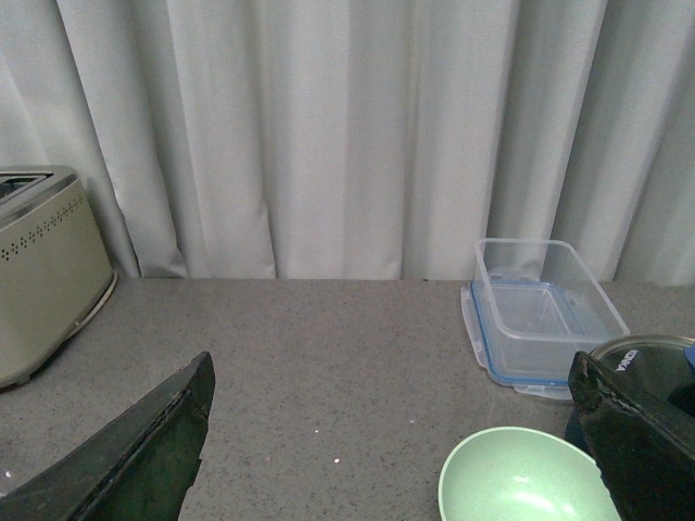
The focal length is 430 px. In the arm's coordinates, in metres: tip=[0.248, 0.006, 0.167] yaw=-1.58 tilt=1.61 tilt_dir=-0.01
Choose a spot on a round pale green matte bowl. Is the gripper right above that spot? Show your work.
Round pale green matte bowl: pixel (507, 472)
Spot straight below the gripper: below the image
Offset right in the image ≈ 0.116 m
Offset up in the image ≈ 0.157 m
Image right, in the arm's axes = (cos(yaw), sin(yaw)) = (cos(-1.58), sin(-1.58)) = (-0.009, -1.000)
Image up, in the arm's axes = (-sin(yaw), cos(yaw)) = (1.000, -0.009)
Move = offset right × image right + offset up × image up = 0.116 × (-0.009, -1.000) + 0.157 × (1.000, -0.009) = (0.156, -0.117) m
Goal = tip + move = (0.248, 0.006) + (0.156, -0.117) = (0.404, -0.111) m
Distance to move = √(0.156² + (-0.117)²) = 0.195 m
Lined up (within 0.02 m)? 0.195 ≥ 0.02, so no
